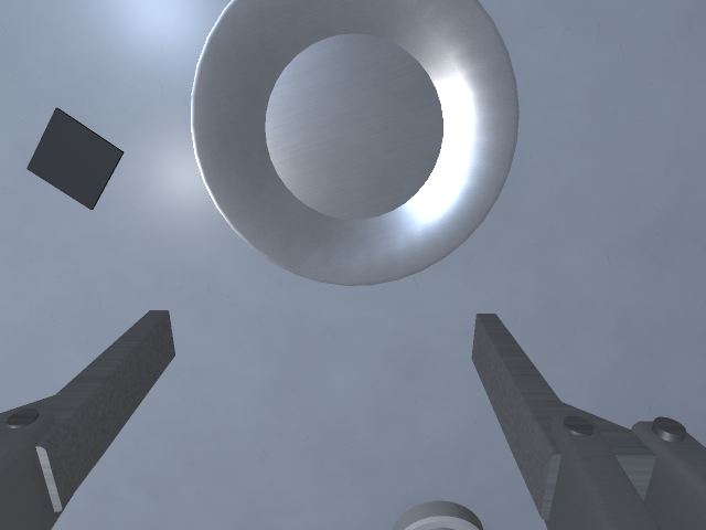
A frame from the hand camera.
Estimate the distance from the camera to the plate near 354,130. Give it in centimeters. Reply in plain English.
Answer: The camera is 32.3 cm from the plate near 354,130.
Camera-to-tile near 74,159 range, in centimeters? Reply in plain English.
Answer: About 33.4 cm from the camera.
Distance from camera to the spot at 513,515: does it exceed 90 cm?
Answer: No
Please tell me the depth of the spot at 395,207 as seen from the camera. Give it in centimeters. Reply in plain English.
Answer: 34.0 cm or so.
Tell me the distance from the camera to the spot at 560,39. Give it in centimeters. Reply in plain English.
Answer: I'd say 30.6 cm.
